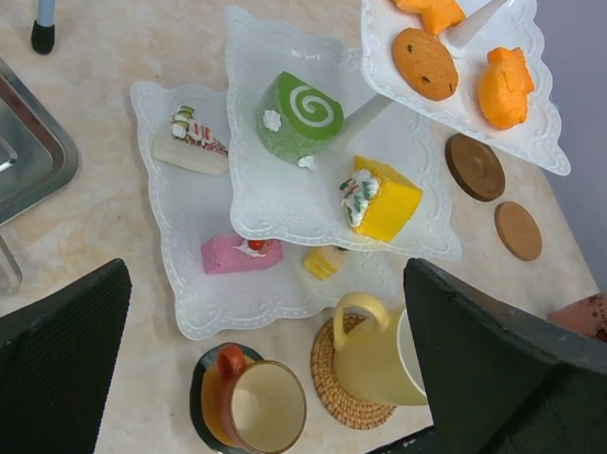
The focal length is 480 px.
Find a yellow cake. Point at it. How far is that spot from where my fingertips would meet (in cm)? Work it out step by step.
Where the fingertips would meet: at (266, 271), depth: about 14.9 cm
Yellow cake: at (380, 193), depth: about 32.1 cm
Ahead = object depth - fingertip depth = 32.1 - 14.9 = 17.2 cm
Right of the fingertips: about 7.7 cm
Down from the fingertips: about -3.0 cm
Total distance = sqrt(ahead^2 + right^2 + down^2) = sqrt(17.2^2 + 7.7^2 + (-3.0)^2) = 19.1 cm
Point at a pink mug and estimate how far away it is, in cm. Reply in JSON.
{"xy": [603, 318], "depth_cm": 56.0}
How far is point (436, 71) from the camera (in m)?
0.250
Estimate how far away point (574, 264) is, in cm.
72.5
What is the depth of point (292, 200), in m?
0.332
